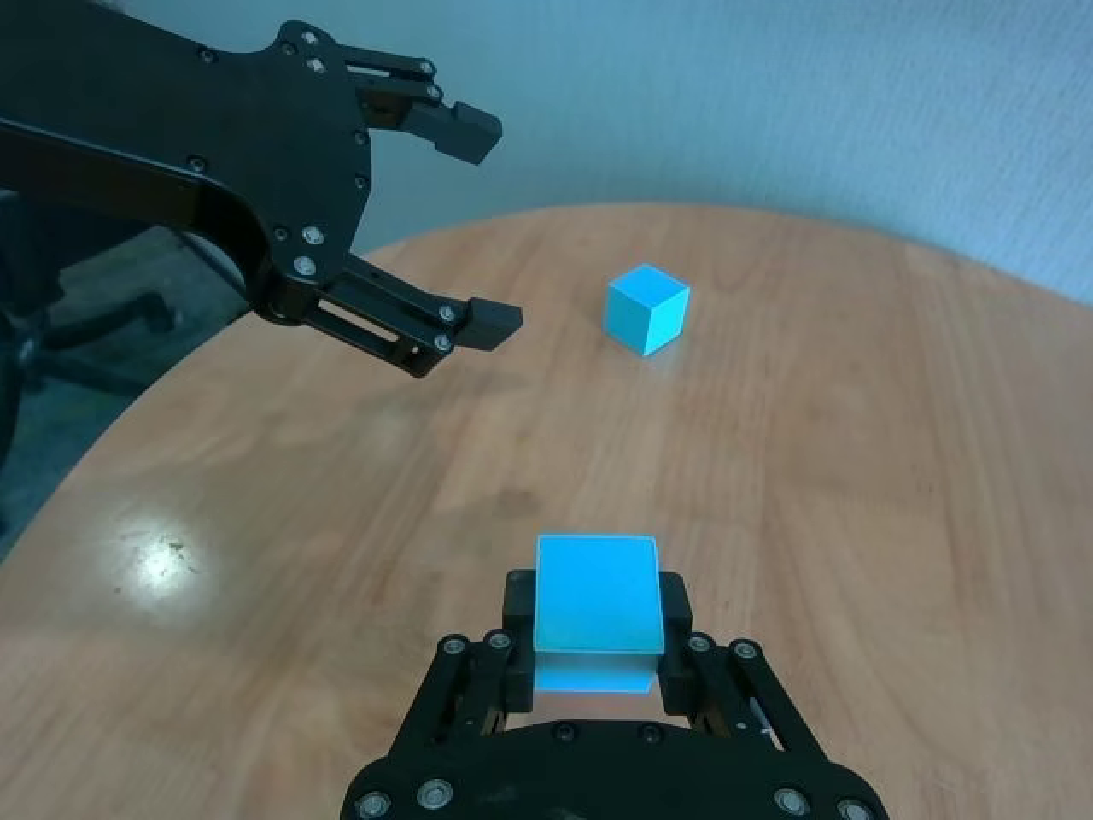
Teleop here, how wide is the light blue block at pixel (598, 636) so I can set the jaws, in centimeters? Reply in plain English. About 2.9 centimetres, judging by the image.
